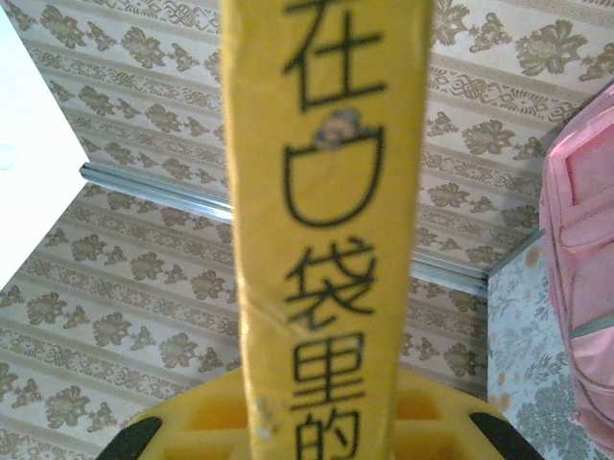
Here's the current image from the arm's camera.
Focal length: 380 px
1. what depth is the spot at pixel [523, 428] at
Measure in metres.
0.530
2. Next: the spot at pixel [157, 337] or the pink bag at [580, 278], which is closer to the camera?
pink bag at [580, 278]
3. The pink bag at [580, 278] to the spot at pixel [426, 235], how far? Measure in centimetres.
39.6
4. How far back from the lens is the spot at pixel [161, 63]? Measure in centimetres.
60.7
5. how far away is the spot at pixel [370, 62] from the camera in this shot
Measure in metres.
0.035
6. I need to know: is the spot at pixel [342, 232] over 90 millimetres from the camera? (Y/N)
N
